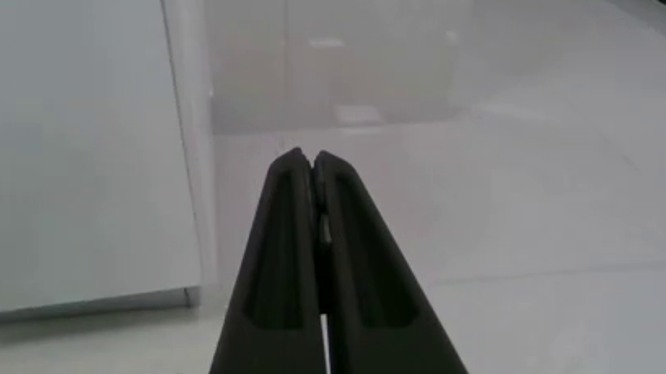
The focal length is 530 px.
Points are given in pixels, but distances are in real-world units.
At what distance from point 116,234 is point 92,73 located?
0.751ft

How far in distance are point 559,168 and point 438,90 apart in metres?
0.34

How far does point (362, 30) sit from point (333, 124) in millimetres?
227

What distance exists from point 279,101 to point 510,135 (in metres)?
0.53

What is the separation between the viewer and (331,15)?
1.16m

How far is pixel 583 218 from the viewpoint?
1.06 meters

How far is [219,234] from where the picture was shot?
100.0 centimetres

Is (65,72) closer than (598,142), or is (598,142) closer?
(65,72)

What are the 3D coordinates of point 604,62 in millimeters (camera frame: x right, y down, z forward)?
(709, -326, 1468)

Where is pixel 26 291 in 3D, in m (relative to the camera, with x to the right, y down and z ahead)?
(-0.428, 0.149, 0.709)

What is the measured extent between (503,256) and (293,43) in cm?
62.3

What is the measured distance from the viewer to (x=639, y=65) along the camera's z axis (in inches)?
57.75

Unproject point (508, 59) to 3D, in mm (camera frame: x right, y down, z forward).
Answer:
(466, -338, 1468)

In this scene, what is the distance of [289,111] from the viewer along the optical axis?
130.8 centimetres

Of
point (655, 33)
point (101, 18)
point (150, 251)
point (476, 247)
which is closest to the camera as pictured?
point (101, 18)

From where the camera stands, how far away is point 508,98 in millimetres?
1339

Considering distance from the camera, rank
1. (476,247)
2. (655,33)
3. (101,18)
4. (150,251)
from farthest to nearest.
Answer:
(655,33) > (476,247) > (150,251) > (101,18)

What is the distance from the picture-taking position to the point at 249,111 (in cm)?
128.7

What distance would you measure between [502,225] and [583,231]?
0.480 feet

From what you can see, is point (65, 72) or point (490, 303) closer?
point (65, 72)

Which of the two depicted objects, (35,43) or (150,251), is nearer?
(35,43)

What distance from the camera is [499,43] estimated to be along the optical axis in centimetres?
152.3

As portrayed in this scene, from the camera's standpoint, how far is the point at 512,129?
125.0cm
